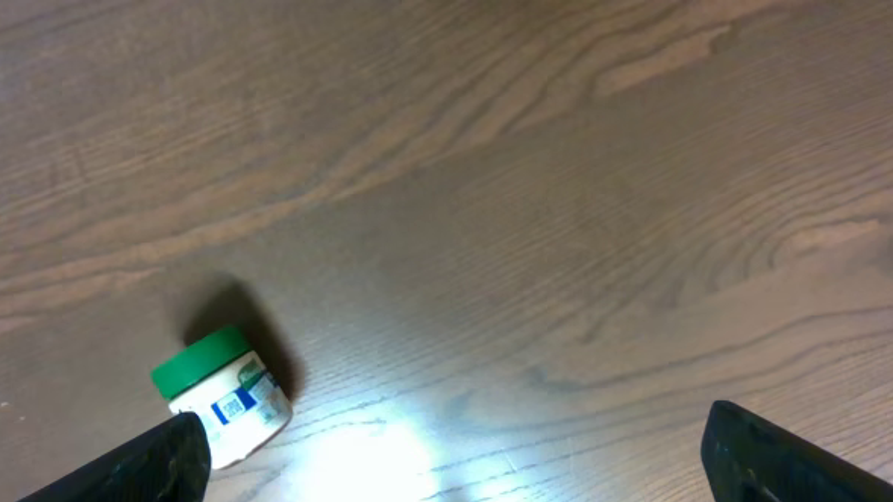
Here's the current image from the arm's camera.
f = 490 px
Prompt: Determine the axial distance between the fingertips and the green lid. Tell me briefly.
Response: 20.1 centimeters along the approach axis.

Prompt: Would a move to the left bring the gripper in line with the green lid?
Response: Yes

